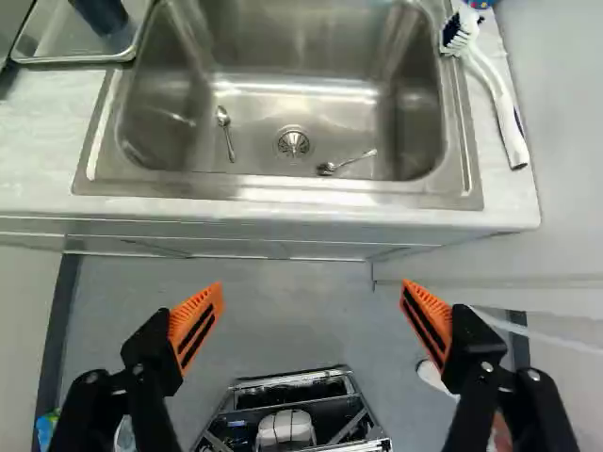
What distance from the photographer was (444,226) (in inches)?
13.88

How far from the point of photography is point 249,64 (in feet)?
1.89

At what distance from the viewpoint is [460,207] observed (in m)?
0.35

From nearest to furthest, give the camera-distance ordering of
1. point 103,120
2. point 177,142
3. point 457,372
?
point 457,372, point 103,120, point 177,142

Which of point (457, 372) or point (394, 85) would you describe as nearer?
point (457, 372)

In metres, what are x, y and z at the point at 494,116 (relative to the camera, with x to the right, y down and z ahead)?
(0.320, -0.207, 0.387)

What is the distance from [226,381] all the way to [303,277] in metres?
0.60

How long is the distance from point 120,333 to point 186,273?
0.40m

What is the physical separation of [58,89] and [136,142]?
16.8cm

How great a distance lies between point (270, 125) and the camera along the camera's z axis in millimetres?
604

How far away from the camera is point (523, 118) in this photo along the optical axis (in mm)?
410

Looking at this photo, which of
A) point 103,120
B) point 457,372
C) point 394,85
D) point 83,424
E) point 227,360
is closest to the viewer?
point 83,424

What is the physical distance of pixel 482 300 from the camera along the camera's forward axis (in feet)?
1.52

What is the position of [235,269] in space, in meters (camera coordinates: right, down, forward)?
(-0.381, 0.177, 1.138)

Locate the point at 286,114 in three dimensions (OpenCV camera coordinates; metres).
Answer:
(-0.064, -0.327, 0.610)

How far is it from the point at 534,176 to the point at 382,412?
1.17 meters

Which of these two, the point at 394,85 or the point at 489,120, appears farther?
the point at 394,85

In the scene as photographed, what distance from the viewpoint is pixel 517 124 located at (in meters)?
0.36

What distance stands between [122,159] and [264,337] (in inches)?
38.03

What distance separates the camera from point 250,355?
3.512ft

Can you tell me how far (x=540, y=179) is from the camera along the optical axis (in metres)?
0.37

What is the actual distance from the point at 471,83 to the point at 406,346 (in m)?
1.11

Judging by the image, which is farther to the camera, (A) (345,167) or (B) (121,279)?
(B) (121,279)
